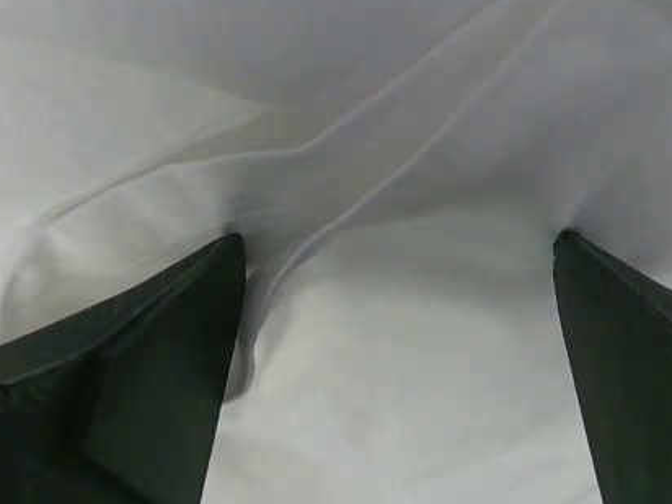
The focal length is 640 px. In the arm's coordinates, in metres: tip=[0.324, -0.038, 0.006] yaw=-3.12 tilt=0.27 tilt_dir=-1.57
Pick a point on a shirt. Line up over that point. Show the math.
Shirt: pixel (408, 181)
Spot straight below the gripper: (398, 248)
Offset right in the image ≈ 0.002 m
Offset up in the image ≈ 0.020 m
Image right, in the arm's axes = (cos(yaw), sin(yaw)) = (cos(-3.12), sin(-3.12)) = (-1.000, -0.022)
Image up, in the arm's axes = (-sin(yaw), cos(yaw)) = (0.022, -1.000)
Move = offset right × image right + offset up × image up = 0.002 × (-1.000, -0.022) + 0.020 × (0.022, -1.000) = (-0.002, -0.020) m
Goal = tip + move = (0.324, -0.038) + (-0.002, -0.020) = (0.322, -0.058) m
Distance to move = √((-0.002)² + (-0.020)²) = 0.02010 m
Lined up already (within 0.02 m)? 0.02010 ≥ 0.02, so no
